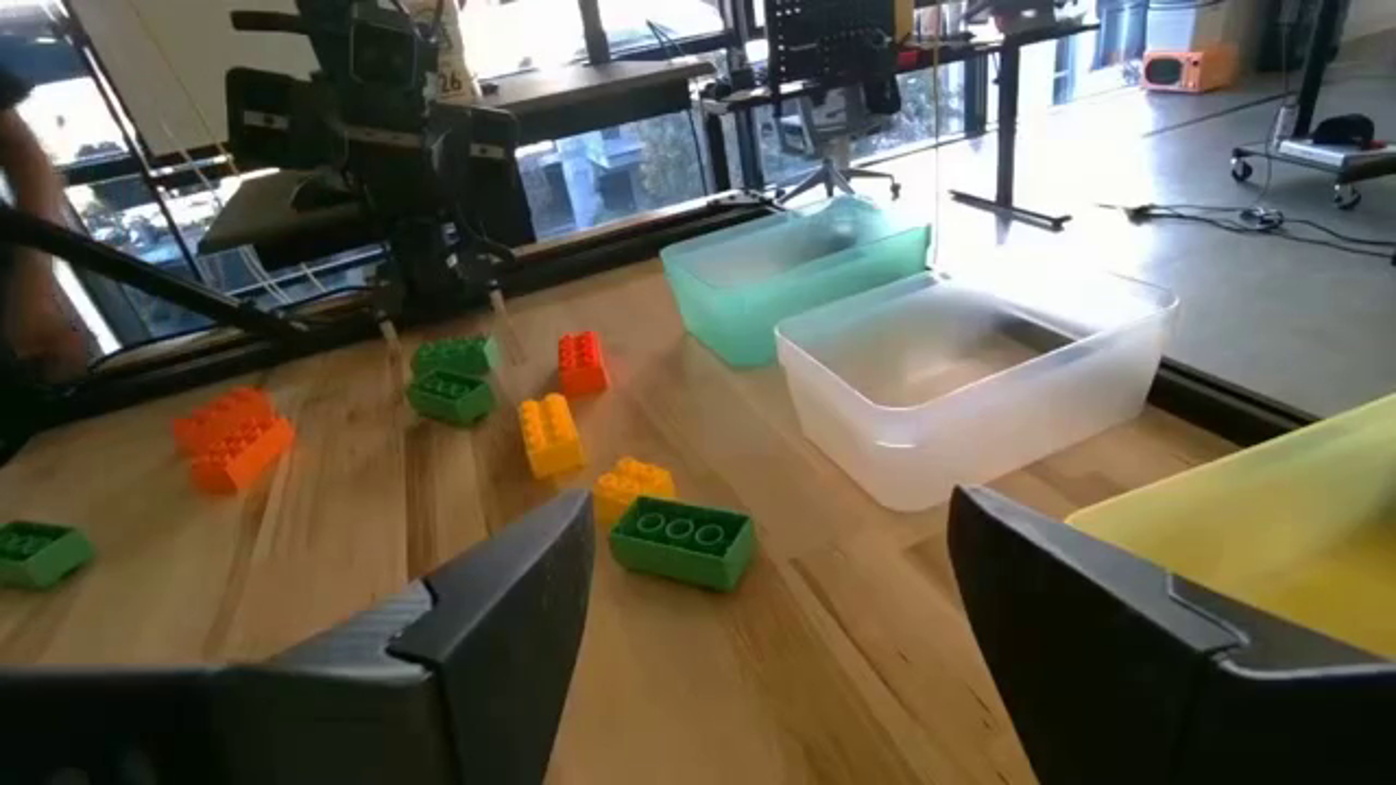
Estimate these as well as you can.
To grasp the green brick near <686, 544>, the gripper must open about 3.5 centimeters.
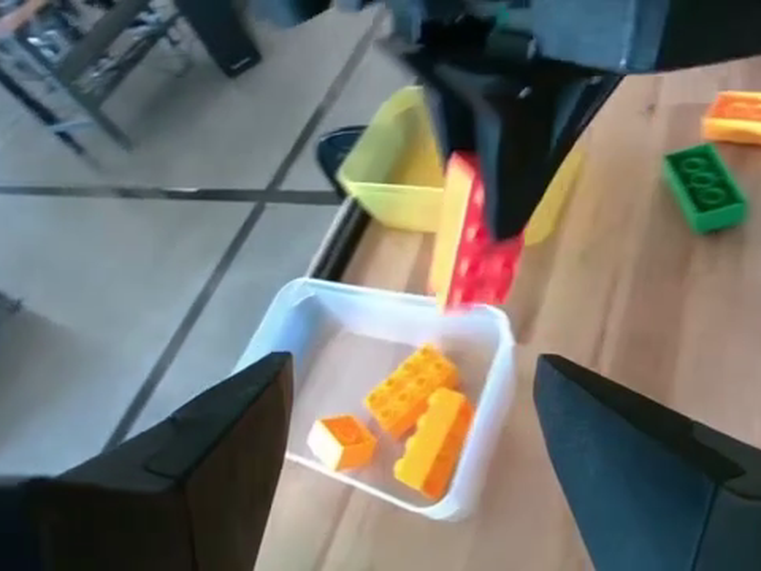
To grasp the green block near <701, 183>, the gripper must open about 4.1 centimeters.
